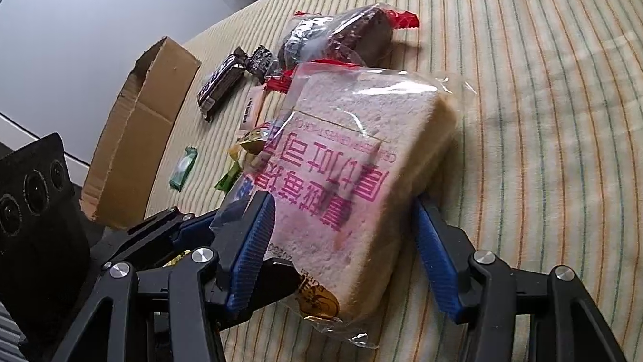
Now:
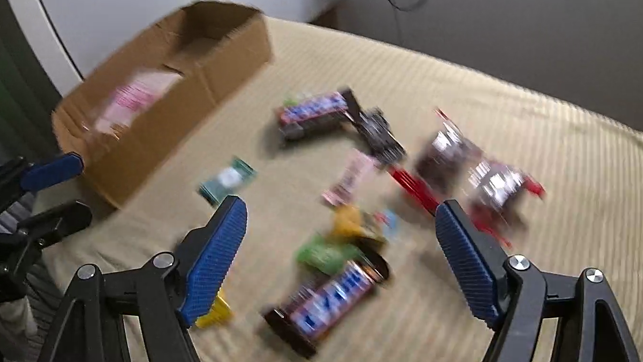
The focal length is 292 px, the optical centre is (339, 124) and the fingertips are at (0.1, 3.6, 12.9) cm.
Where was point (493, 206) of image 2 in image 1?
[336, 50]
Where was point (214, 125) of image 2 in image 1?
[174, 136]
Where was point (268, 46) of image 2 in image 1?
[190, 56]
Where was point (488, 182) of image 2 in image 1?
[331, 34]
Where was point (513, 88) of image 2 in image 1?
out of view
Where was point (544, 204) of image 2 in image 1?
[432, 24]
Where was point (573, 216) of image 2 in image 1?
[479, 15]
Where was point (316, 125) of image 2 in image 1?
[223, 88]
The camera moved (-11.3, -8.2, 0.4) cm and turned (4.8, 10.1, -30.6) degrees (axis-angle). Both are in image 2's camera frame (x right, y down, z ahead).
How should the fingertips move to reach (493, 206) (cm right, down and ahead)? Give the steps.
In image 1: (336, 50)
Lens distortion: too large to triangulate
Depth ≈ 16.2 cm
Right of the camera ≈ 9.8 cm
Down from the camera ≈ 5.2 cm
From the fingertips = (right, down, depth) - fingertips = (9.8, 5.2, 16.2) - (0.1, 3.6, 12.9) = (9.7, 1.6, 3.3) cm
If I closed now, would that point be between the fingertips? no
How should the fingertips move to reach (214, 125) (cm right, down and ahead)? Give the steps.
In image 1: (174, 136)
Lens distortion: too large to triangulate
Depth ≈ 27.6 cm
Right of the camera ≈ -12.7 cm
Down from the camera ≈ 0.1 cm
From the fingertips = (right, down, depth) - fingertips = (-12.7, 0.1, 27.6) - (0.1, 3.6, 12.9) = (-12.8, -3.5, 14.7) cm
If I closed now, would that point be between the fingertips? no
